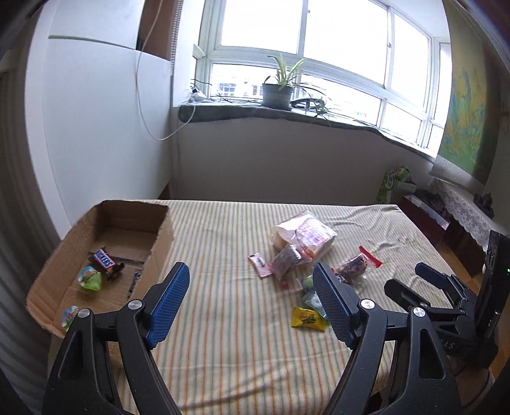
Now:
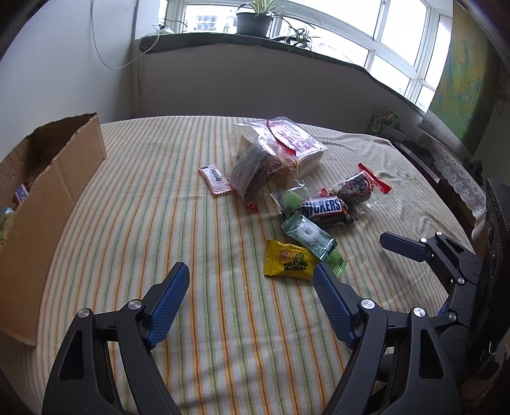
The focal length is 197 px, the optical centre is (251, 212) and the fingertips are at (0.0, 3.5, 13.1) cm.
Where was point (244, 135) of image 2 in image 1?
[279, 232]
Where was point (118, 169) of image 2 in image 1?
[188, 250]
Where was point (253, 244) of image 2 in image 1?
[285, 309]
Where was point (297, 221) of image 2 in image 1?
[311, 295]
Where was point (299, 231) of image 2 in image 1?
[312, 301]
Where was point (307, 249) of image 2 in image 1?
[316, 311]
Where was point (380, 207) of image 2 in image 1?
[374, 276]
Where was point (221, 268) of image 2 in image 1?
[267, 322]
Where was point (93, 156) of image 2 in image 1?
[168, 240]
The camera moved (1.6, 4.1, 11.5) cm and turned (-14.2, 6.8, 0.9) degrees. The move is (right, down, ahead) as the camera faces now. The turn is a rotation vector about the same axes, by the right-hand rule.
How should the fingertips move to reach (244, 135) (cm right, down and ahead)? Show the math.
Same point in image 1: (279, 232)
Lens distortion: too large to triangulate
Depth ~ 21.0 cm
Right of the camera ~ -0.8 cm
Down from the camera ~ -8.7 cm
Offset = (right, down, depth) - fingertips = (-0.8, -8.7, 21.0) - (0.0, 3.5, 13.1) = (-0.8, -12.2, 7.9) cm
Between the fingers? no
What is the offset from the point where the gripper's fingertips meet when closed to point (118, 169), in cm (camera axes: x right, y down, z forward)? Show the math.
Same point in image 1: (188, 250)
Lens distortion: too large to triangulate
Depth ~ 18.9 cm
Right of the camera ~ -15.8 cm
Down from the camera ~ -5.1 cm
Offset = (right, down, depth) - fingertips = (-15.8, -5.1, 18.9) - (0.0, 3.5, 13.1) = (-15.8, -8.6, 5.8) cm
Between the fingers? no
